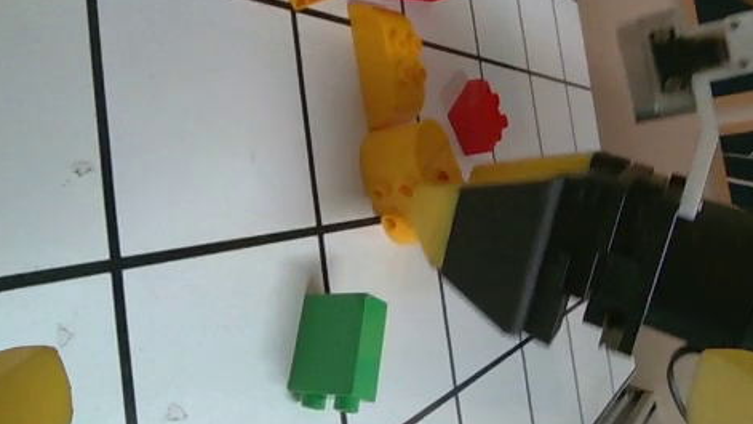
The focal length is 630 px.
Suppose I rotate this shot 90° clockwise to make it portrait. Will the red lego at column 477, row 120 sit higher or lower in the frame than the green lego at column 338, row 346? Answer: lower
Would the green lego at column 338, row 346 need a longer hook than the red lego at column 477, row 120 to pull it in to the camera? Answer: no
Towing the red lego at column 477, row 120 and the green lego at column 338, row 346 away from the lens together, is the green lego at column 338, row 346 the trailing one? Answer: yes
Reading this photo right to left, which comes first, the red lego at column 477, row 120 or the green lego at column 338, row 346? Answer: the red lego
